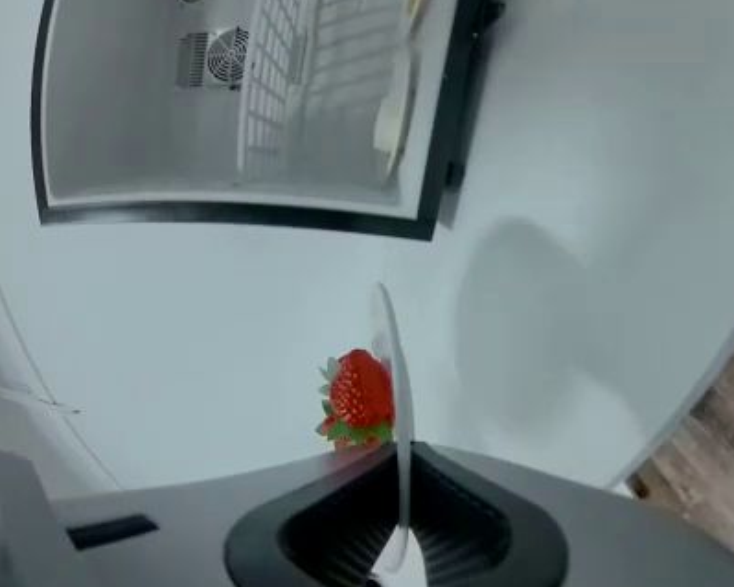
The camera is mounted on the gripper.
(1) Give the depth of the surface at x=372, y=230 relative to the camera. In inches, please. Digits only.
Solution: 10.5
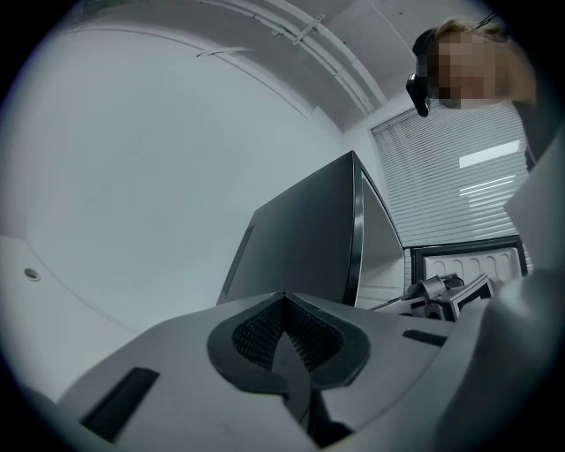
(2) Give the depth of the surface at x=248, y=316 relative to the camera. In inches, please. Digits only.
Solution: 2.6
